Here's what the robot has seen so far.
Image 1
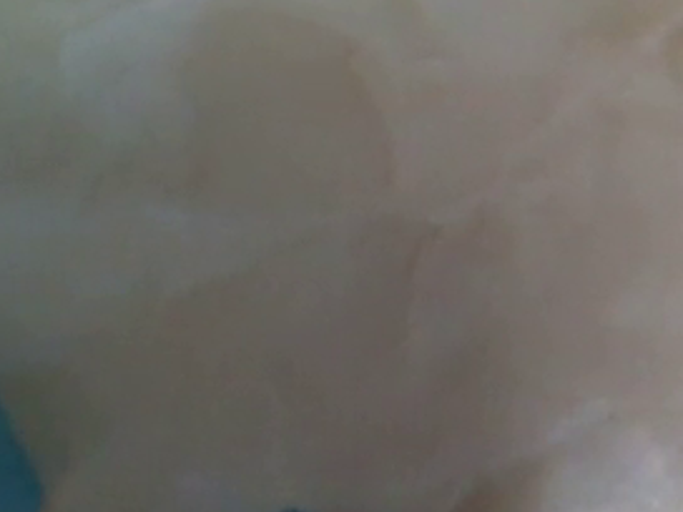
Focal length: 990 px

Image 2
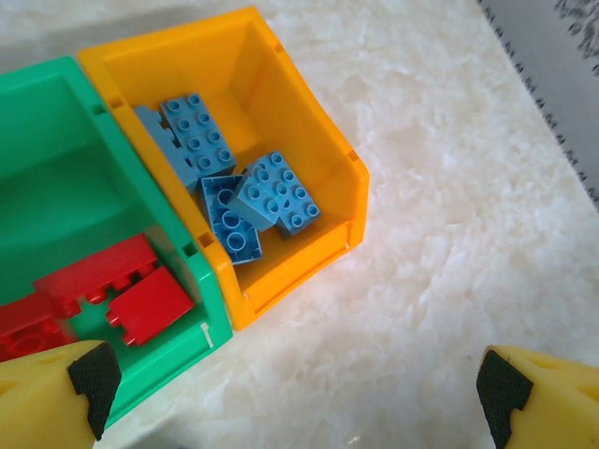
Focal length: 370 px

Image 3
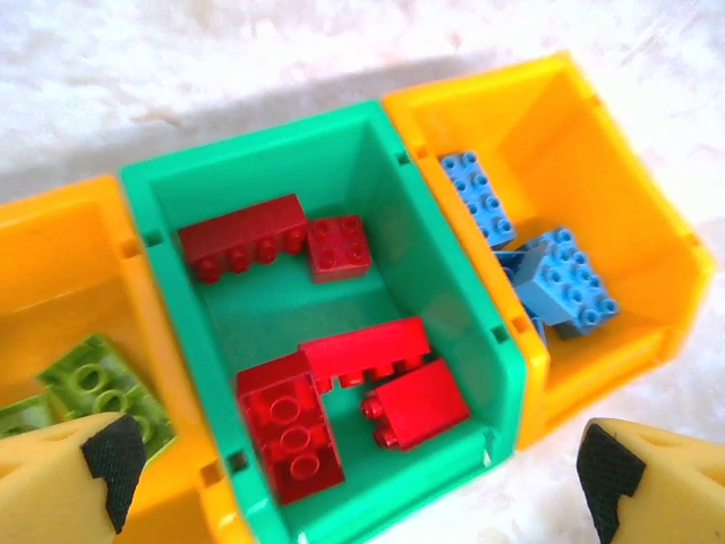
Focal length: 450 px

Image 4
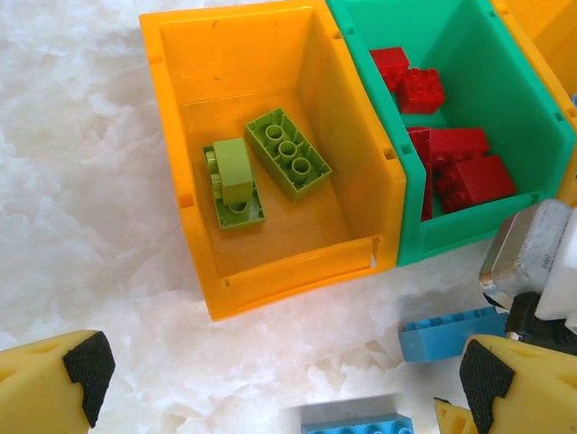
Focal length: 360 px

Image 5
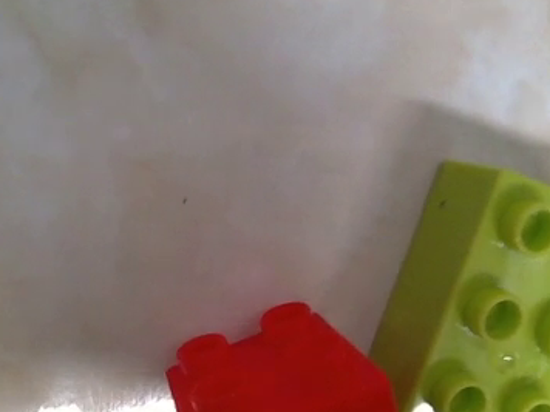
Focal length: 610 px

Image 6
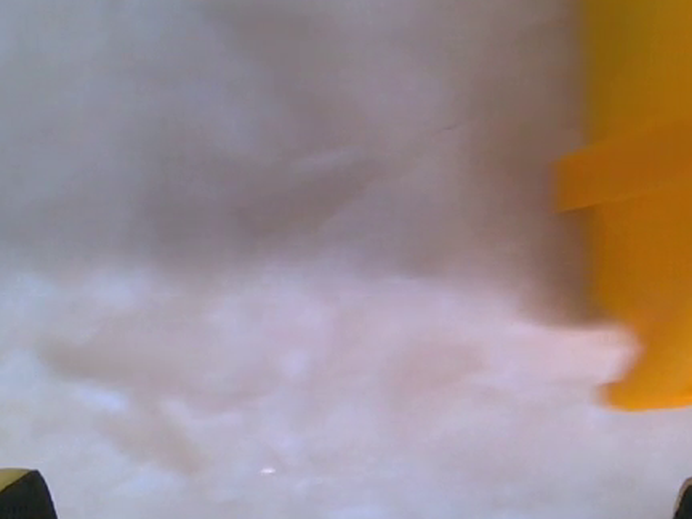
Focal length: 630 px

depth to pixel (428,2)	174 mm
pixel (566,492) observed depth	174 mm
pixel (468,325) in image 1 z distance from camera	113 mm
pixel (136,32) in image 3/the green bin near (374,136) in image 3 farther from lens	pixel (136,32) in image 3
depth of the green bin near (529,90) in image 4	236 mm
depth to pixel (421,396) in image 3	213 mm
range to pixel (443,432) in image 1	113 mm
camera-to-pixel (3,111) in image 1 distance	104 mm
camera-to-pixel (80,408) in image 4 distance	81 mm
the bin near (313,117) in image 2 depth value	246 mm
